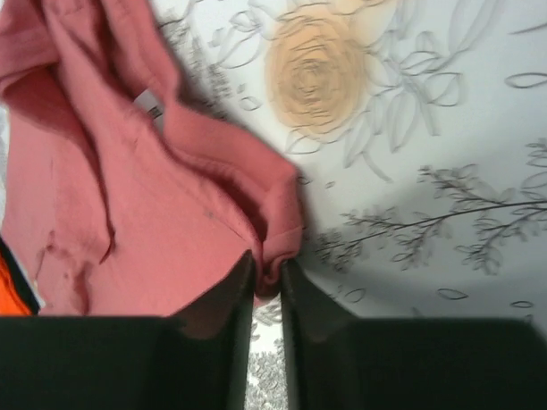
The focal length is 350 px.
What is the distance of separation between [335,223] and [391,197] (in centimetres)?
2.5

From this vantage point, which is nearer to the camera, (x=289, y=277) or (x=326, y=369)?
(x=326, y=369)

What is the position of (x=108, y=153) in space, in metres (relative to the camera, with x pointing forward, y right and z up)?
(0.211, -0.100, 0.031)

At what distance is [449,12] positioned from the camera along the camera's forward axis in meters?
0.084

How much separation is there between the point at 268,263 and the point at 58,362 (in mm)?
107

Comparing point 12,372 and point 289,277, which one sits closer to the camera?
point 12,372

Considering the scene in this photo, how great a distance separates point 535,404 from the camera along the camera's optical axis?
2.9 cm

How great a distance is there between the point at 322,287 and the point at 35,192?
346 mm

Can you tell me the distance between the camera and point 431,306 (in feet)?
0.370

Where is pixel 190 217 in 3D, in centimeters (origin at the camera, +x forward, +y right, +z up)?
(17.6, -4.1, -0.6)

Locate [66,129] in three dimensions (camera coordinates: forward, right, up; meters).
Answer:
(0.213, -0.126, 0.046)

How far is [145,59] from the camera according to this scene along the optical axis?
0.164 meters

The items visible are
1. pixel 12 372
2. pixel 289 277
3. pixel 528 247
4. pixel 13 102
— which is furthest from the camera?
pixel 13 102

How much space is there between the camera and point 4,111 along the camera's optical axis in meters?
0.382

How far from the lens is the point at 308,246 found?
0.140 meters

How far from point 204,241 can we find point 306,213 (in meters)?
0.064

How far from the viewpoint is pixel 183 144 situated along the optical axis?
0.154 metres

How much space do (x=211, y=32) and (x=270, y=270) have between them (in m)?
0.096

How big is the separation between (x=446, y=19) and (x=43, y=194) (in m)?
0.376

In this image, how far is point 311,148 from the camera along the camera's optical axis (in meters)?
0.124

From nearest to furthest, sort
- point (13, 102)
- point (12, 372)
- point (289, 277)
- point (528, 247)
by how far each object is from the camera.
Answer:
point (12, 372) → point (528, 247) → point (289, 277) → point (13, 102)

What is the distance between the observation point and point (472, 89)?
0.086 metres

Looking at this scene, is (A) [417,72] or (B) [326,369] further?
(A) [417,72]
